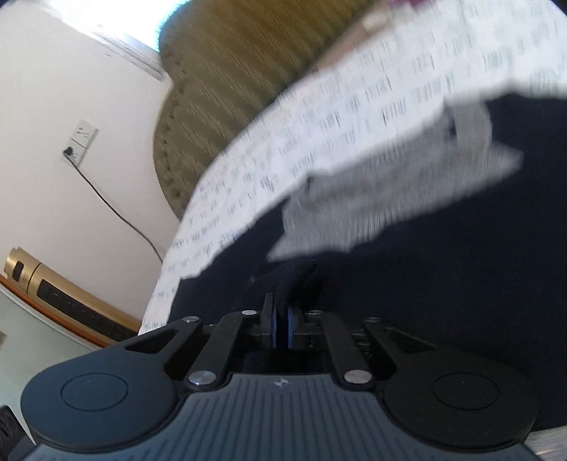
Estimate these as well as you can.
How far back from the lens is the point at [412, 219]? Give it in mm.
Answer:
Approximately 149 mm
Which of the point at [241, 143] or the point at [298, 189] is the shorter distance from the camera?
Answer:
The point at [298, 189]
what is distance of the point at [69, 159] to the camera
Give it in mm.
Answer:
Approximately 706 mm
